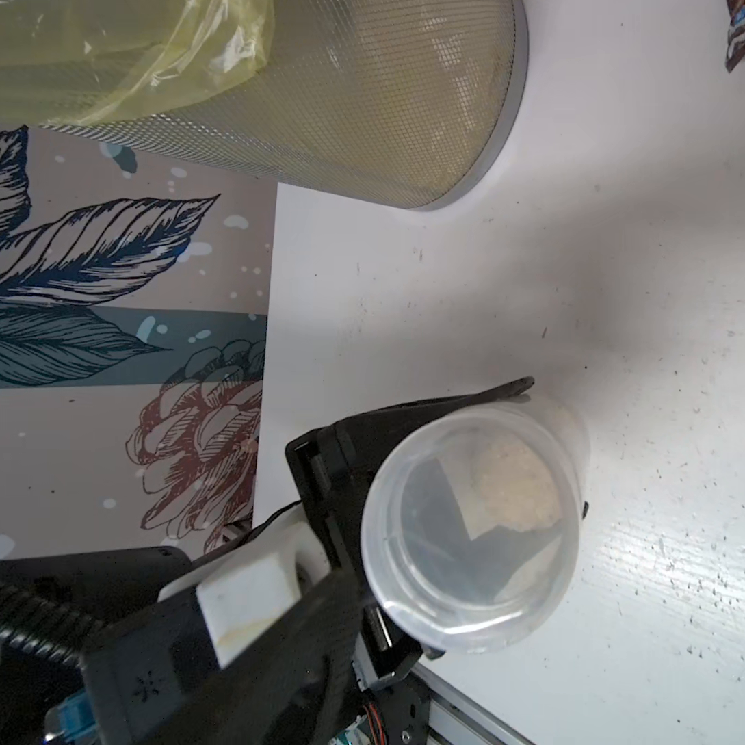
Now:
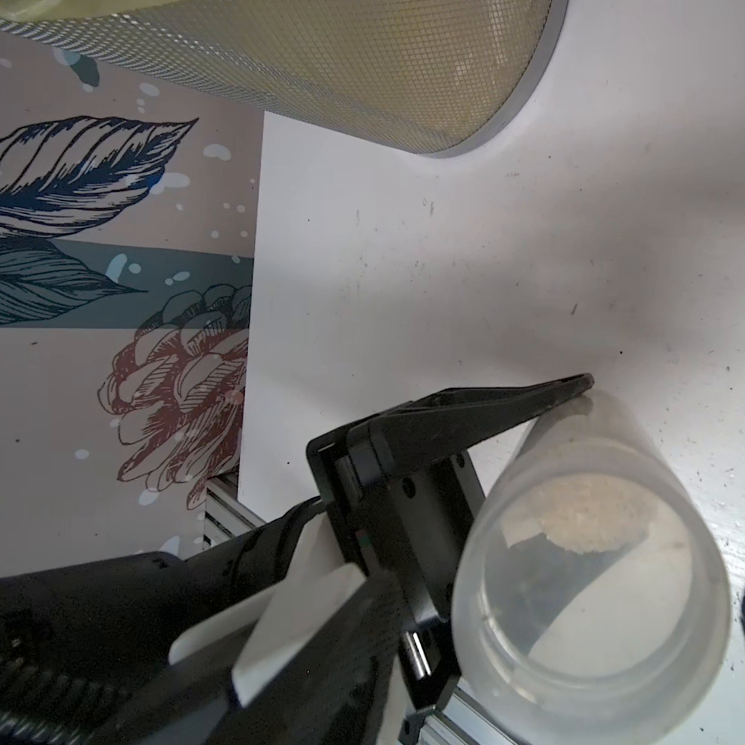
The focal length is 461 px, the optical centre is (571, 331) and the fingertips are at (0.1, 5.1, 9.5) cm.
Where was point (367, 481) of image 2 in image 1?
[334, 473]
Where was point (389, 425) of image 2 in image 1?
[352, 423]
